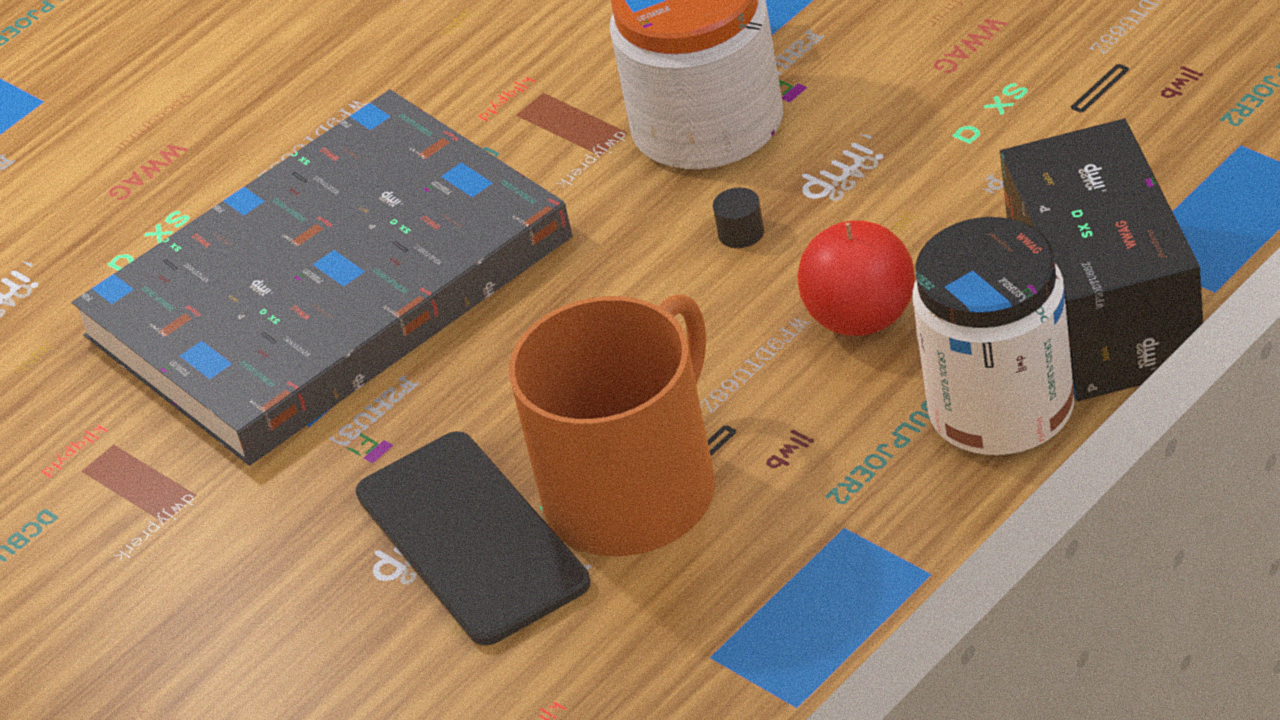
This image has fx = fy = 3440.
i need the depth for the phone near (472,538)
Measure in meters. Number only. 1.77
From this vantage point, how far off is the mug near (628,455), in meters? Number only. 1.71
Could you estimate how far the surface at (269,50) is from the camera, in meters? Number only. 2.10
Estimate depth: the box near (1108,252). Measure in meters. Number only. 1.75
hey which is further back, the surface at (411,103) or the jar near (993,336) surface at (411,103)
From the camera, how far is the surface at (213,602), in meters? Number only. 1.77
